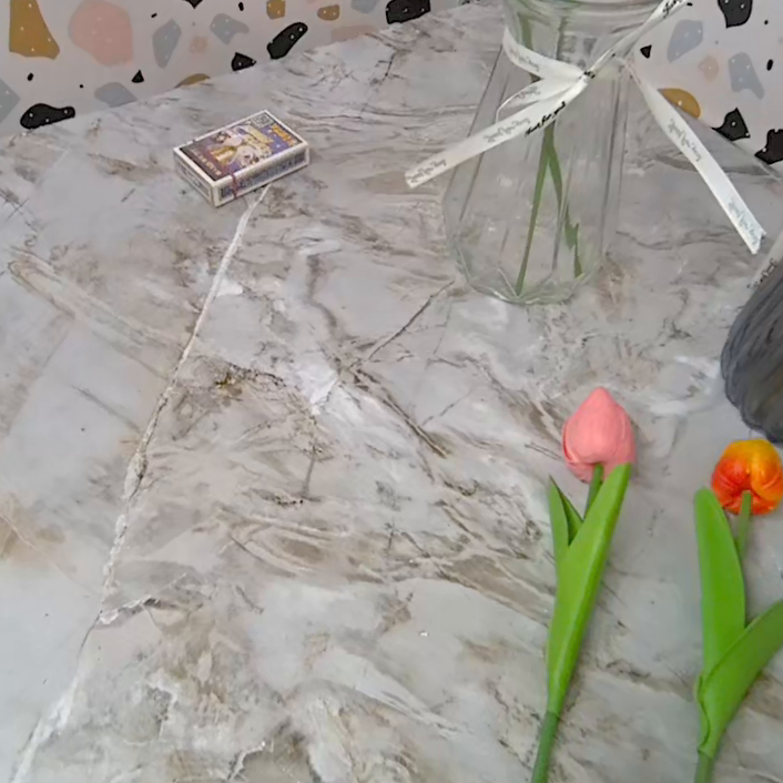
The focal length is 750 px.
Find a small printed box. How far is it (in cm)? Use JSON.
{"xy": [241, 156], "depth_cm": 57.3}
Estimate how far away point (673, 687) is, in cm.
33.8
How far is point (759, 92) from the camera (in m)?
0.603
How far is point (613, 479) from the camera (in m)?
0.371
